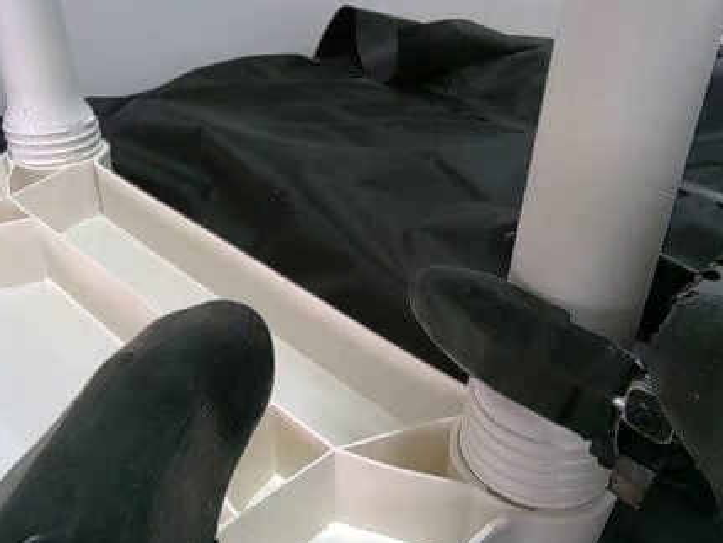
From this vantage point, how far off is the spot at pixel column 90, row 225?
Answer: 0.406 meters
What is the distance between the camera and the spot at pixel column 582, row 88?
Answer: 0.161 meters
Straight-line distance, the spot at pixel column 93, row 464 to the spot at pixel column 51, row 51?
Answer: 0.378 meters
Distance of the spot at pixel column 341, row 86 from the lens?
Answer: 0.680 meters
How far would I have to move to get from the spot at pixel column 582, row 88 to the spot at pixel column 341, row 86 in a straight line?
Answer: 0.541 meters
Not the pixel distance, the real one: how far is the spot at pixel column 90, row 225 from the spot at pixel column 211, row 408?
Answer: 0.357 meters
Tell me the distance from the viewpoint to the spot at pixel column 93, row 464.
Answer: 0.062 meters
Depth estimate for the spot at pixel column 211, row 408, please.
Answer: 0.079 meters
